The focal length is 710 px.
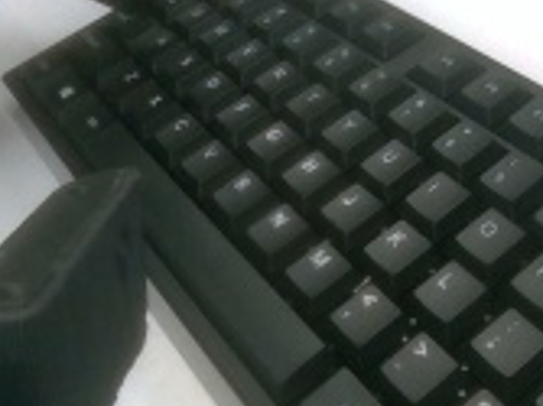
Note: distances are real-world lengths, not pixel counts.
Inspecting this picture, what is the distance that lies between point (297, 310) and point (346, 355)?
19 millimetres

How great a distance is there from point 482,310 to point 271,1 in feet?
0.503

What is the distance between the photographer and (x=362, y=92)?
22.3 cm

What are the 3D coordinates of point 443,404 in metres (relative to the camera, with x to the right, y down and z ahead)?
(0.039, 0.045, 0.158)

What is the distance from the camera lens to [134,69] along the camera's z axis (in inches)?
10.27

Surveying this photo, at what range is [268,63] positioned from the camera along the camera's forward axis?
0.809 ft

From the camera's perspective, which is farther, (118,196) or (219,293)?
(219,293)

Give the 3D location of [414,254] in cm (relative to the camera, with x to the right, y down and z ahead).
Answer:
(3.7, 1.3, 18.1)

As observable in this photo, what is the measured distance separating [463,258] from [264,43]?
0.389 ft

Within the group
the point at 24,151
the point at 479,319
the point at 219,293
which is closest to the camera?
the point at 479,319

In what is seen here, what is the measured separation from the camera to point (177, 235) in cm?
20.7

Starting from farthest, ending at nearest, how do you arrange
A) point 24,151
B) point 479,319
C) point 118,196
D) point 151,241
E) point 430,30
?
point 24,151
point 430,30
point 151,241
point 479,319
point 118,196

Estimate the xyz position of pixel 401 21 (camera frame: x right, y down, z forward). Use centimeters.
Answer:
(4.6, -6.4, 24.2)

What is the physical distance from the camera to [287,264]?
193mm

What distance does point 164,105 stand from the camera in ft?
0.800

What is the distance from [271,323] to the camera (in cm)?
18.1

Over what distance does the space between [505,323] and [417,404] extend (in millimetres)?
28

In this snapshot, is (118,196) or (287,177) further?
(287,177)

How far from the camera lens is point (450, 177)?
0.656 feet

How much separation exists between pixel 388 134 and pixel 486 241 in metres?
0.053

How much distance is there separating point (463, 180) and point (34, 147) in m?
0.165

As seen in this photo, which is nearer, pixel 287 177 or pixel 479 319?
pixel 479 319

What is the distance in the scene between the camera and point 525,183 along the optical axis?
0.611ft
